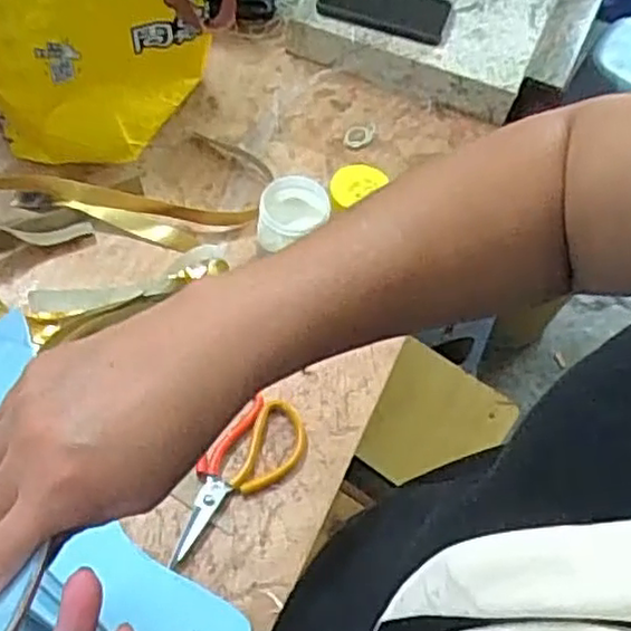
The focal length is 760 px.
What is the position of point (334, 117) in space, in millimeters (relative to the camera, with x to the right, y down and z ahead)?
(21, -246, 972)

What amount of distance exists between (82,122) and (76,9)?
0.116 metres

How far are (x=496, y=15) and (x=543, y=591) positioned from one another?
3.220 feet

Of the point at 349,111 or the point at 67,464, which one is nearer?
the point at 67,464

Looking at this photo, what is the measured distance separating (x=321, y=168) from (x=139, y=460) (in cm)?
68.1

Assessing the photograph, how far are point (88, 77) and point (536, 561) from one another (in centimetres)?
77.2

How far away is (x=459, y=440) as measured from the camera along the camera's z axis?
43.12 inches

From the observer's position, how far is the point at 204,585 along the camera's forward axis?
2.097 feet

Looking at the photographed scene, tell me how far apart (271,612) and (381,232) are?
41.2 cm

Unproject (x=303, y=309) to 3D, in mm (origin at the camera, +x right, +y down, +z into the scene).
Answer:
(-6, -2, 313)

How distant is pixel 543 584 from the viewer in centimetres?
16.5

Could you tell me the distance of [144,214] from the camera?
837 mm

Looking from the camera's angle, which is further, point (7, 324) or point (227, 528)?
point (227, 528)

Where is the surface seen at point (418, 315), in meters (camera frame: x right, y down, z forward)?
(0.048, 0.001, 0.369)

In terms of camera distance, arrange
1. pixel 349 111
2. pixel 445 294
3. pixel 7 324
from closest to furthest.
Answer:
1. pixel 445 294
2. pixel 7 324
3. pixel 349 111

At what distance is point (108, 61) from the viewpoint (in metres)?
0.820

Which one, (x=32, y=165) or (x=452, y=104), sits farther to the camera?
(x=452, y=104)

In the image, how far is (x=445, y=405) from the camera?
109.5cm

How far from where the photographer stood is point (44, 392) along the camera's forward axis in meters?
0.289

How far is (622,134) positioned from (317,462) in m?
0.461

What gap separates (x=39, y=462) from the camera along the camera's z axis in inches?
10.68

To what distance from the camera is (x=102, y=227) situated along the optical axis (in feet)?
2.730

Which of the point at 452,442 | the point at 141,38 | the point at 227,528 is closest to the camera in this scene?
the point at 227,528
